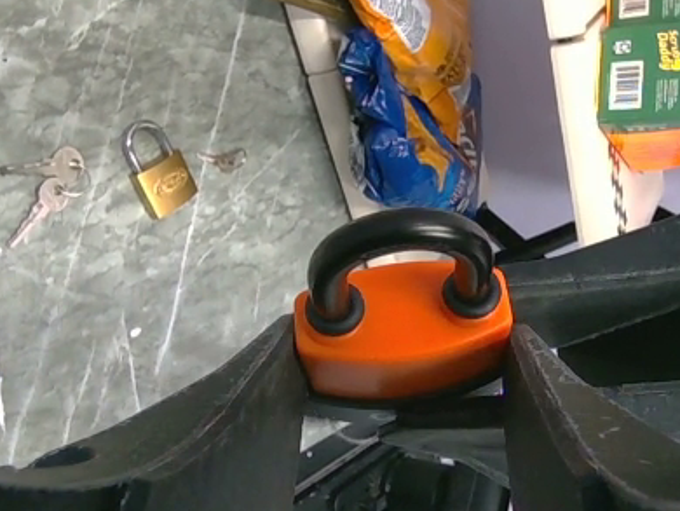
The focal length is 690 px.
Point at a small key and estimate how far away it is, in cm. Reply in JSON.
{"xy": [49, 196], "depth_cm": 36.4}
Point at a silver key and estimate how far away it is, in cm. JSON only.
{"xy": [65, 166], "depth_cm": 37.2}
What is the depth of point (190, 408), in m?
0.092
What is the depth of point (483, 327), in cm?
13.3
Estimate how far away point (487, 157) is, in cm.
90.3
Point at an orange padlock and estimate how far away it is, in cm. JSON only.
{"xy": [391, 335], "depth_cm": 12.9}
